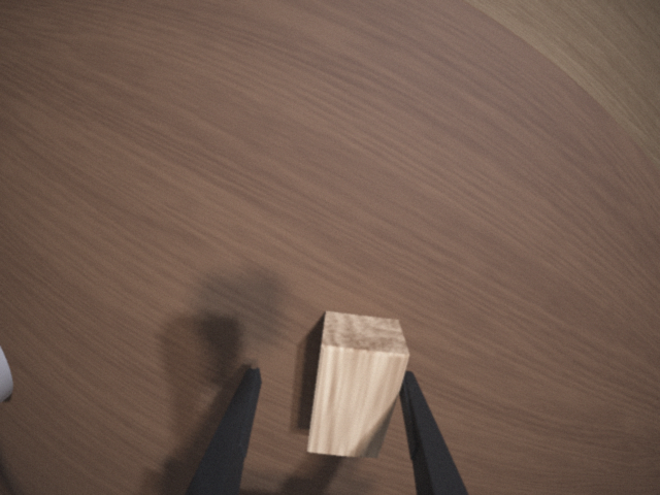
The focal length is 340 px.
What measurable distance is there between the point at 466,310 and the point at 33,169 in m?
0.229

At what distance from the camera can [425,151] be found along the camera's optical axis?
0.122 metres

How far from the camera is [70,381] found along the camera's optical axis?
6.36 inches

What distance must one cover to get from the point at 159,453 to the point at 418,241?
20.1 centimetres

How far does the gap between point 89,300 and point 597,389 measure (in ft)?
0.962

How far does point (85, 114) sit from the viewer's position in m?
0.122

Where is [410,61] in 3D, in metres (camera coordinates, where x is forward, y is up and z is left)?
(0.114, 0.071, -0.031)

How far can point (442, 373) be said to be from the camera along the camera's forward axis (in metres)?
0.145

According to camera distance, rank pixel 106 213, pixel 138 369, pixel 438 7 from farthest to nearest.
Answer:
pixel 138 369 → pixel 106 213 → pixel 438 7

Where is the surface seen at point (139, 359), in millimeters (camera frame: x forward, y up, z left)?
(152, -59, 100)

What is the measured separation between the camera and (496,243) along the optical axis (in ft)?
0.423

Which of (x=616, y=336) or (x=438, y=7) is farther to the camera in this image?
(x=616, y=336)

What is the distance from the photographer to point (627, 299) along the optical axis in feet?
0.434

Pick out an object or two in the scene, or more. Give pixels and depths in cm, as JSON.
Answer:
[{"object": "block", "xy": [357, 384], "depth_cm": 11.3}]

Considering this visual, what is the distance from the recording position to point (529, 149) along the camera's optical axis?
11.9 centimetres

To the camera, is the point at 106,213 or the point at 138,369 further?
the point at 138,369

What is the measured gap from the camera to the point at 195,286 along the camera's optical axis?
0.139m

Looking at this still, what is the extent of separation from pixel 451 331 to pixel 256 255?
0.295 ft
